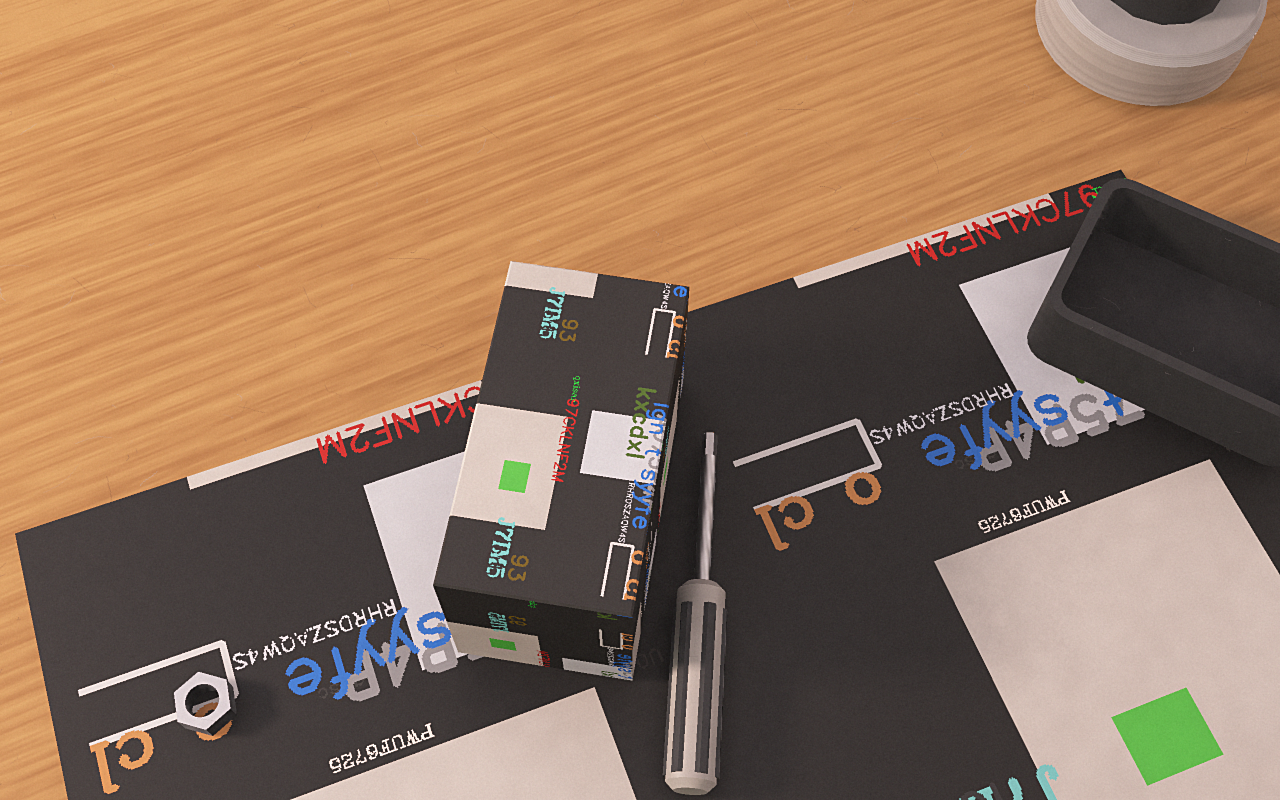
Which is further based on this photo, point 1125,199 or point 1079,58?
point 1079,58

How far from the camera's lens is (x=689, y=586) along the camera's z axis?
1.766 feet

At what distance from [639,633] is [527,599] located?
80mm

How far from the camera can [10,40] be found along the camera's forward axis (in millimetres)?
676

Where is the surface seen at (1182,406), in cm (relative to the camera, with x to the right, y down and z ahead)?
(21.8, 0.3, 57.7)

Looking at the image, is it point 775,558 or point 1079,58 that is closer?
point 775,558

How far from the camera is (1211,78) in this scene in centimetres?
64.7

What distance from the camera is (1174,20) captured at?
0.64 metres

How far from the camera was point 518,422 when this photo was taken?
0.50 metres

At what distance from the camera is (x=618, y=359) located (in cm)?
51.2

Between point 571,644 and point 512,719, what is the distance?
0.150 feet

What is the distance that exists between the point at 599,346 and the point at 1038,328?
19.4cm

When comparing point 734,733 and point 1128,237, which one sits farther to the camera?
point 1128,237

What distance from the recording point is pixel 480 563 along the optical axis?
1.567ft

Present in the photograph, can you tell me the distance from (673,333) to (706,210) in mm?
134

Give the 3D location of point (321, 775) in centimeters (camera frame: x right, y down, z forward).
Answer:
(-11.6, 13.7, 52.4)

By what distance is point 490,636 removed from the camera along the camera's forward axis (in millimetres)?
518

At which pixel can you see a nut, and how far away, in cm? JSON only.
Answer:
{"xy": [194, 692], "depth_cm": 53.2}
